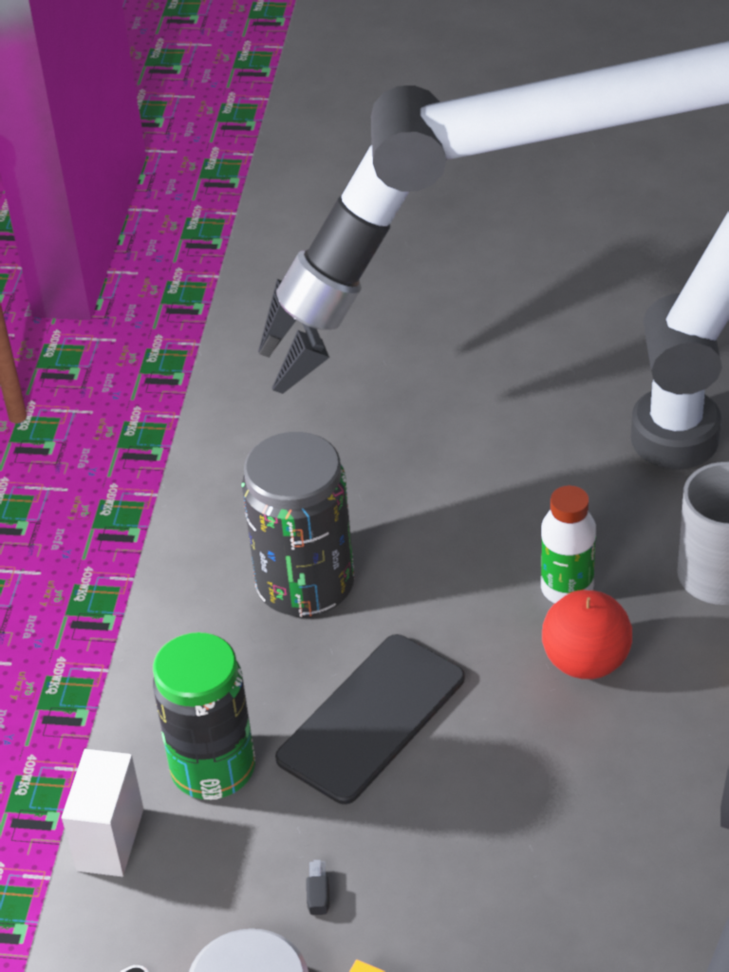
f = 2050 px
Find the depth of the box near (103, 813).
Around 1.48 m.
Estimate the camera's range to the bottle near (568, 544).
Maybe 1.64 m.
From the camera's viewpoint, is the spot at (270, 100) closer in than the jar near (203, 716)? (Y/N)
N
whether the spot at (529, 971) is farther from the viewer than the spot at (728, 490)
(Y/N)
N
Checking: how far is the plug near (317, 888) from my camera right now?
1.49 m, roughly.
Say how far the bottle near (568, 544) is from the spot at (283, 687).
That's roughly 0.26 m.
